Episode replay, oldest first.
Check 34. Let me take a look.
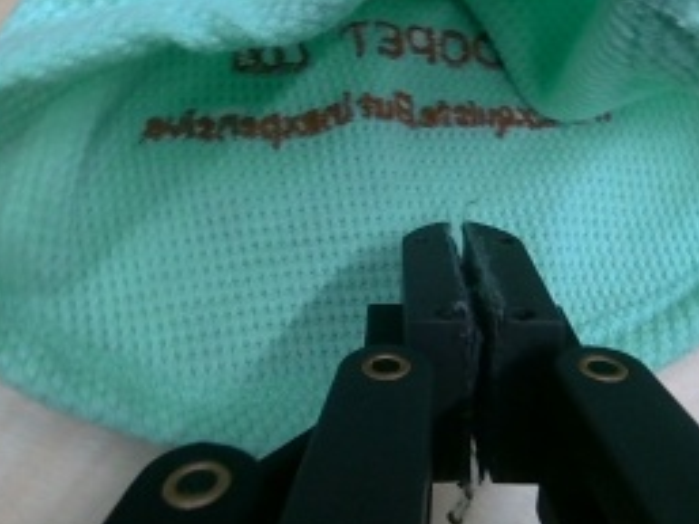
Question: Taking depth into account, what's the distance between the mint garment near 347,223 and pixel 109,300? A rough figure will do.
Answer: Measured in 3D, the distance from the mint garment near 347,223 to pixel 109,300 is 0.04 metres.

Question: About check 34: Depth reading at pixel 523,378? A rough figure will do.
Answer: The distance between the lens and pixel 523,378 is 0.07 metres.

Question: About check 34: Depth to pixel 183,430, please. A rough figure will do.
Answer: The distance from the camera to pixel 183,430 is 0.09 metres.

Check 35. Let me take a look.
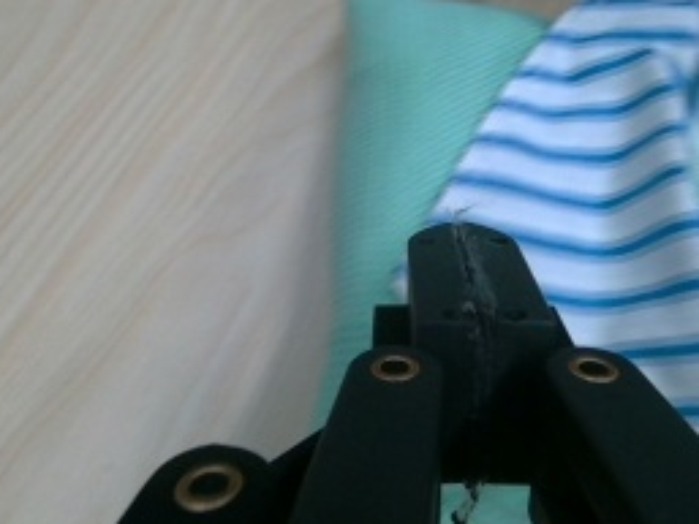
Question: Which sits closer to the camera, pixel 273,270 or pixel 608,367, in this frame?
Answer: Of pixel 608,367 and pixel 273,270, the one nearer the lens is pixel 608,367.

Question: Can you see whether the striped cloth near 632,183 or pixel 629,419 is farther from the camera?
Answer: Comparing the striped cloth near 632,183 with pixel 629,419, the object at greater depth is the striped cloth near 632,183.

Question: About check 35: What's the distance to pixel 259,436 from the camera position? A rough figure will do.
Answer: The estimated depth of pixel 259,436 from the camera is 0.17 metres.

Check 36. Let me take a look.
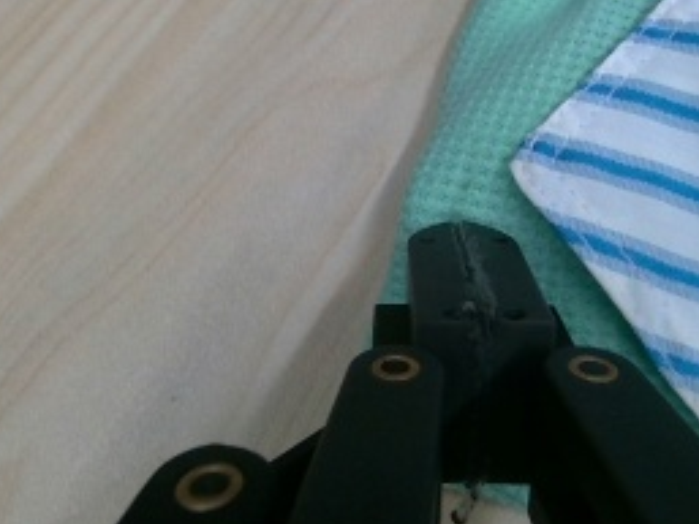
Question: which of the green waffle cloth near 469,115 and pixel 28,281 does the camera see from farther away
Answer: Of the green waffle cloth near 469,115 and pixel 28,281, the one sitting further away is pixel 28,281.

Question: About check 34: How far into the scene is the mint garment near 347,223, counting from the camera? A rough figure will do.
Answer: As far as I can tell, the mint garment near 347,223 is 0.10 metres from the camera.

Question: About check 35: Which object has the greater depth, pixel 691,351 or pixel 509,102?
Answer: Of pixel 691,351 and pixel 509,102, the more remote from the camera is pixel 509,102.

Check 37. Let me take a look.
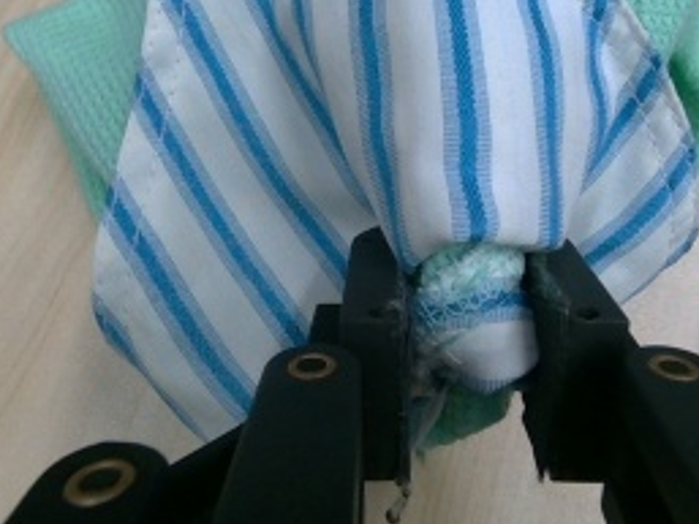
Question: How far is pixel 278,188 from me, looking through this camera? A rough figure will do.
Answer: Seen from the camera, pixel 278,188 lies at a depth of 0.11 metres.

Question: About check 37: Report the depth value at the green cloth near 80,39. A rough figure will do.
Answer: The distance between the camera and the green cloth near 80,39 comes out to 0.15 metres.

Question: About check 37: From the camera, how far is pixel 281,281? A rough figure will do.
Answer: The z-distance from the camera to pixel 281,281 is 0.11 metres.

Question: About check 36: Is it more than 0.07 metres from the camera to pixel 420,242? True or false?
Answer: True.

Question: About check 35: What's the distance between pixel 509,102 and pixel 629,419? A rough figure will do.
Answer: The estimated distance from pixel 629,419 to pixel 509,102 is 0.12 metres.

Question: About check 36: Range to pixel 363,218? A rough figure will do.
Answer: Seen from the camera, pixel 363,218 lies at a depth of 0.12 metres.

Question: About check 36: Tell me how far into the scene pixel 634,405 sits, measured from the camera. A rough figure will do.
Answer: Pixel 634,405 has a depth from the camera of 0.06 metres.

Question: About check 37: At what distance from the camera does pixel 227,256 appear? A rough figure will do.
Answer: Along the camera's viewing axis, pixel 227,256 is 0.11 metres out.

